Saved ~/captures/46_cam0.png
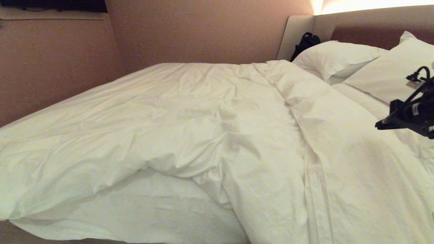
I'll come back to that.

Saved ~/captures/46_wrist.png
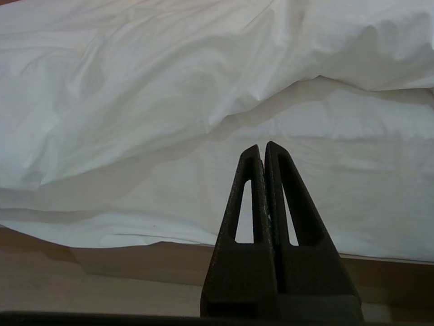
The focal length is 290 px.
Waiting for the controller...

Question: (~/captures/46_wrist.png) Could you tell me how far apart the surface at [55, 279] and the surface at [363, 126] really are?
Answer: 86.2 centimetres

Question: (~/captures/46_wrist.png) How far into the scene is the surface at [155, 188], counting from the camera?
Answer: 48.1 centimetres

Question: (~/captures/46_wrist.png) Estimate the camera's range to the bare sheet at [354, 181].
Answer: 39.1 centimetres

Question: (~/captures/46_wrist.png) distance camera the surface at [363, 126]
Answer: 36.3 centimetres

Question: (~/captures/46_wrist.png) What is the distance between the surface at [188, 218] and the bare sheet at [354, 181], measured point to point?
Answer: 26.6 centimetres

